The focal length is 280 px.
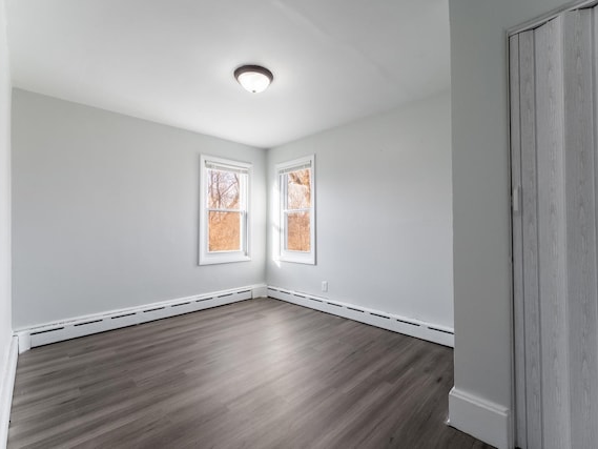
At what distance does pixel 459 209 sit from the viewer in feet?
5.26

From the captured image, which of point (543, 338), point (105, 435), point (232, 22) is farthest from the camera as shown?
point (232, 22)

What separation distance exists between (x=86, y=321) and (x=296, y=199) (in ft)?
9.92

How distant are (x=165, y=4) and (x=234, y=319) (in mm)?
3135

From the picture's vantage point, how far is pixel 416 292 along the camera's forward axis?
2.98 metres

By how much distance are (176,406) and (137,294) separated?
2.04m

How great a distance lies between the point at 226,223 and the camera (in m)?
4.41

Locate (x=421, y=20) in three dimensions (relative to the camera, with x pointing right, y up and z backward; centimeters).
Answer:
(83, 137, -186)

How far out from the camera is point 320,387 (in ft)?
6.61

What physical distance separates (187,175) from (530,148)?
3.73 metres

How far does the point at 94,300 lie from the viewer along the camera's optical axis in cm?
315

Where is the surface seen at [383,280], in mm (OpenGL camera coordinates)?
(1001, -661, -3273)

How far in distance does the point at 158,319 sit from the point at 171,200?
1.54 m

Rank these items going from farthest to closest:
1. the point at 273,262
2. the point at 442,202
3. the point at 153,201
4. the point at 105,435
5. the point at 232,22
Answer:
the point at 273,262 > the point at 153,201 > the point at 442,202 > the point at 232,22 > the point at 105,435

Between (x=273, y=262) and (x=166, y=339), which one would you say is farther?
(x=273, y=262)

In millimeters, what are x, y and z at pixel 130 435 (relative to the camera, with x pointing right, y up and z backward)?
(-935, -1178, -1572)

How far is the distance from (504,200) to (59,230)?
12.9 ft

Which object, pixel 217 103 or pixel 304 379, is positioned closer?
pixel 304 379

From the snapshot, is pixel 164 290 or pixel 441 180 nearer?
pixel 441 180

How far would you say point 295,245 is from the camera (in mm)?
4451

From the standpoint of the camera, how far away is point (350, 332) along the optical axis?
306cm

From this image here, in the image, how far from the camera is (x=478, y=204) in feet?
5.04

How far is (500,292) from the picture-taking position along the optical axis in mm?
1459
